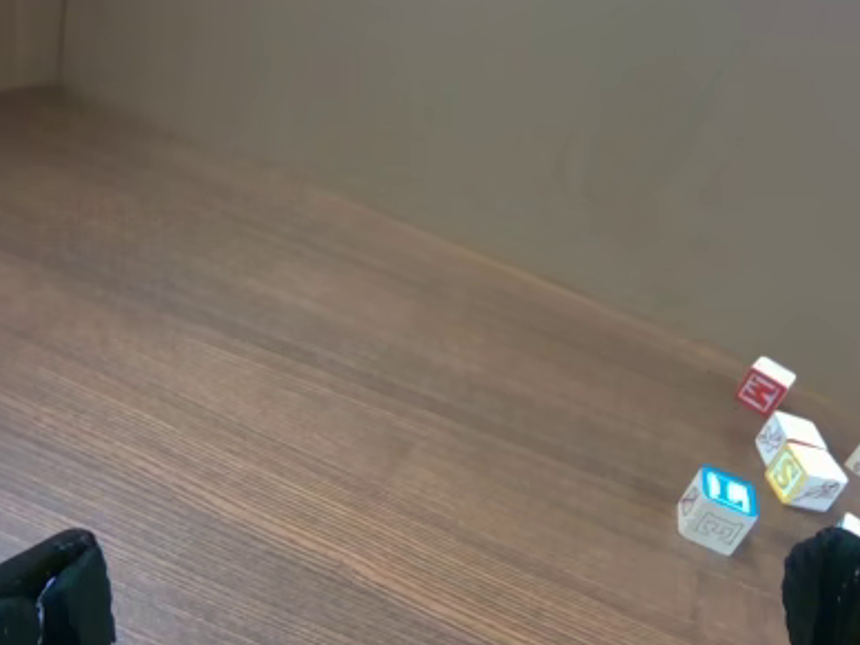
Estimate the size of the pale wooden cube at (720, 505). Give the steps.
Actual size ≈ 4.1 cm
Opposite edges: (701, 545), (734, 477)
Size in pixels = √((734 − 701)² + (545 − 477)²) = 76 px
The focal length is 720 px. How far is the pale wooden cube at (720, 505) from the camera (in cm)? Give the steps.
Distance from the camera = focal length × actual size / size in pixels = 720 × 4.1 / 76 = 38.8 cm
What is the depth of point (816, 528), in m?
0.438
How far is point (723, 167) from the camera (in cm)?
55.9
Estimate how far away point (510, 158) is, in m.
0.597
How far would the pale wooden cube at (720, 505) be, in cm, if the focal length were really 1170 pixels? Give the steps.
Distance from the camera = focal length × actual size / size in pixels = 1170 × 4.1 / 76 = 63.1 cm
